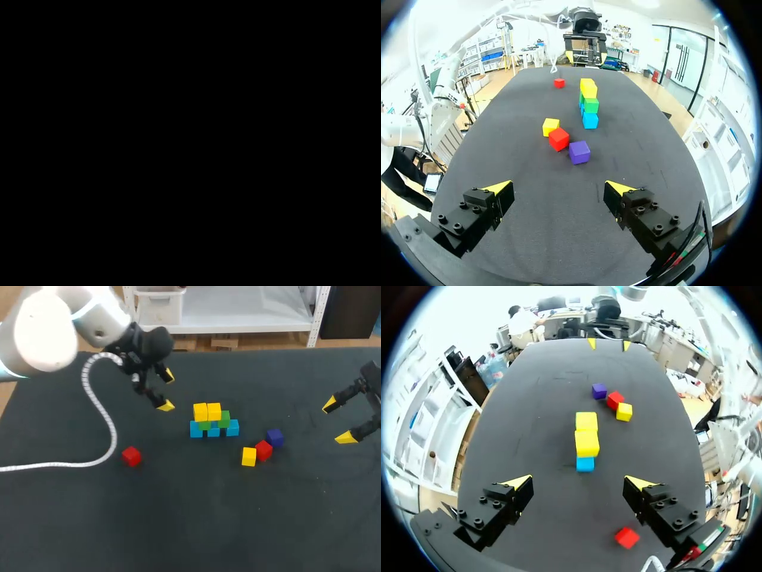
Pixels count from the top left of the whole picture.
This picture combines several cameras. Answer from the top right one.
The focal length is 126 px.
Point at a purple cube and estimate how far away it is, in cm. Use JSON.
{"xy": [579, 151], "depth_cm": 21.6}
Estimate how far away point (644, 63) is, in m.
3.53
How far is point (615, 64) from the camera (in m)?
3.46
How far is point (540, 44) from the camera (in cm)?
263.7
